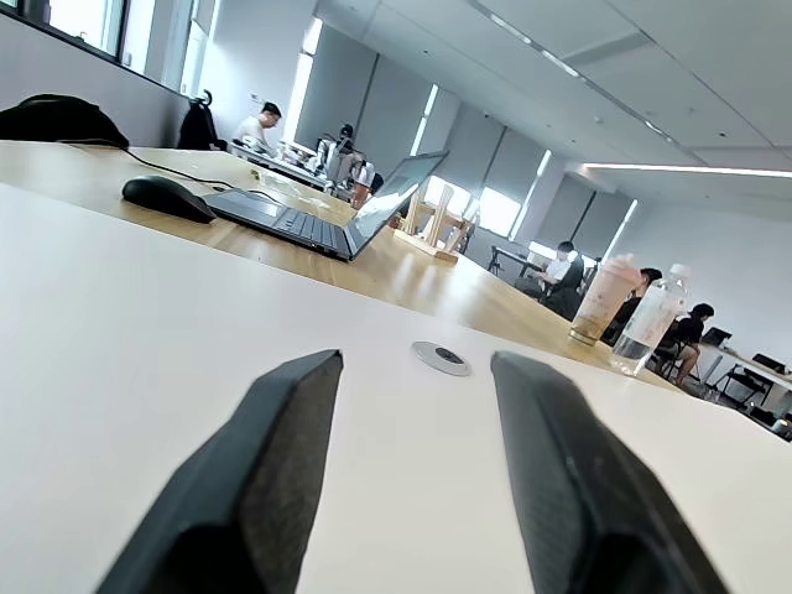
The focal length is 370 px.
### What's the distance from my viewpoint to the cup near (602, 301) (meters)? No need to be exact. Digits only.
0.73

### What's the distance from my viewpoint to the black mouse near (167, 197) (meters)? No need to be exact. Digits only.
0.42

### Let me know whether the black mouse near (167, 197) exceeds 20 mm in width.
yes

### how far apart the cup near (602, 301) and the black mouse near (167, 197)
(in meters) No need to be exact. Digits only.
0.73

